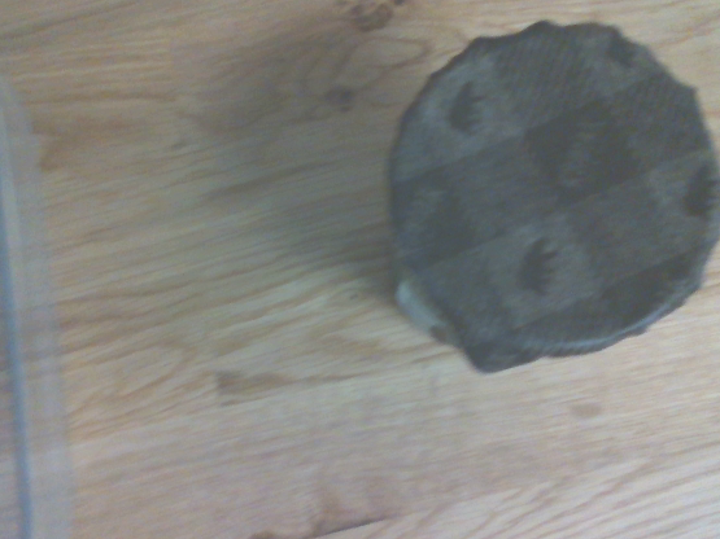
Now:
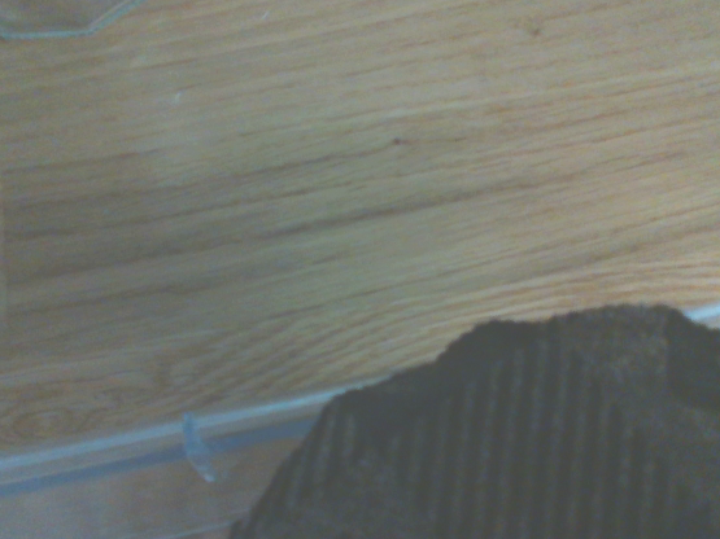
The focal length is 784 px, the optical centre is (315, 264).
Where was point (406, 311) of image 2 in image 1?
out of view
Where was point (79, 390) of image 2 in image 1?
out of view
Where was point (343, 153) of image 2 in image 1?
out of view
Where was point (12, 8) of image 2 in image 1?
out of view
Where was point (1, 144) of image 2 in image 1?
out of view
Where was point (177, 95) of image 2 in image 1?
out of view
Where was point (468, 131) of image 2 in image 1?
out of view
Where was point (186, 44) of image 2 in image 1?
out of view
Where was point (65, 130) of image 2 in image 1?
out of view
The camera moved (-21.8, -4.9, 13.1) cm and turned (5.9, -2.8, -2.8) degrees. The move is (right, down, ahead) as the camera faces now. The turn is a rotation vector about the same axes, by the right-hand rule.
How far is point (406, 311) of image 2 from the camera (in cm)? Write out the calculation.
Match in image 1: out of view, so can't triangulate
Depth ≈ 19.2 cm
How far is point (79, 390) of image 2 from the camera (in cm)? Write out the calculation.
Match in image 1: out of view, so can't triangulate
Depth ≈ 18.4 cm
